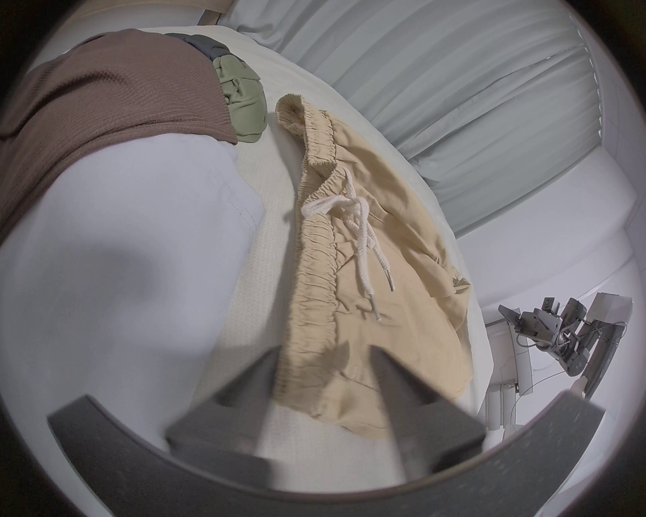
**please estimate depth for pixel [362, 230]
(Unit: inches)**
5.3 in.

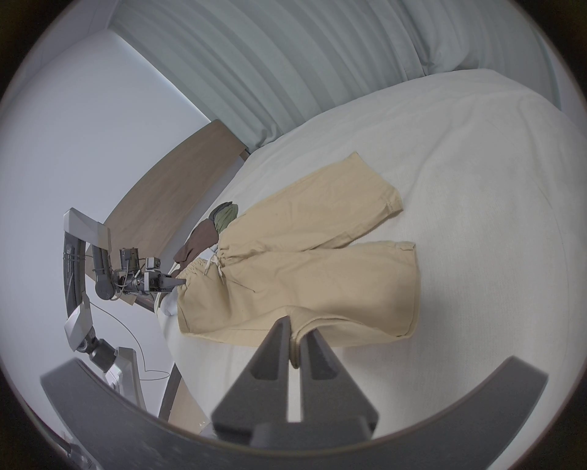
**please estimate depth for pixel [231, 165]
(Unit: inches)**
48.3 in.

